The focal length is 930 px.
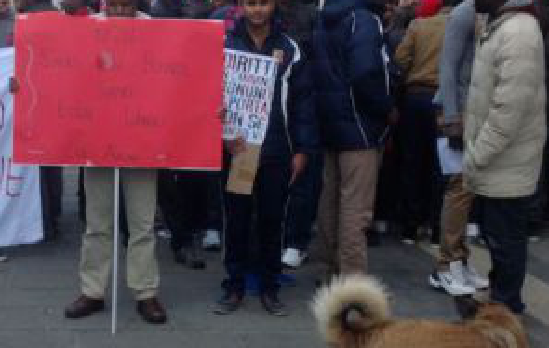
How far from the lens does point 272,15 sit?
5.12 m

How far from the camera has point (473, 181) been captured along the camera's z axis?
4.84 m

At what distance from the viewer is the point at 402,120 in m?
7.00

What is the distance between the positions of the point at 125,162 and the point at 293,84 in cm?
105

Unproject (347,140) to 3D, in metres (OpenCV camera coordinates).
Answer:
(0.41, -0.19, 5.36)

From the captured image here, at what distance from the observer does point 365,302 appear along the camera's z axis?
3.00m

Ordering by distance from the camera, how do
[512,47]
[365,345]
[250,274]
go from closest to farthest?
[365,345]
[512,47]
[250,274]

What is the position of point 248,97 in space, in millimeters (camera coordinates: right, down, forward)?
(-141, -408, 4969)

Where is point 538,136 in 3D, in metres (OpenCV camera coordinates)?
(1.28, -0.19, 4.73)

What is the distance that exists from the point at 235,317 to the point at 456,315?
4.21ft

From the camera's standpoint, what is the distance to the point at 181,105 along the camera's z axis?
470cm

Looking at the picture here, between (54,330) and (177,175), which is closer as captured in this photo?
(54,330)

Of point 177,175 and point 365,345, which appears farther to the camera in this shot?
point 177,175

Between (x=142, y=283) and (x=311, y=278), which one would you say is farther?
(x=311, y=278)

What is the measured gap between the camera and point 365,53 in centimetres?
541

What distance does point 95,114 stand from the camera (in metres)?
4.65

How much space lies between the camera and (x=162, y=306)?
5232 millimetres

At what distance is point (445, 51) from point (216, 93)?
5.34 feet

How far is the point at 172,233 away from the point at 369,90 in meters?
1.89

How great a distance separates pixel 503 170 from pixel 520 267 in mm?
551

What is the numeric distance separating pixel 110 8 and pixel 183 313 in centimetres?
173

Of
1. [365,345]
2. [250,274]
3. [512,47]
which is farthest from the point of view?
[250,274]

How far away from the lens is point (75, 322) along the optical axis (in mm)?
4890
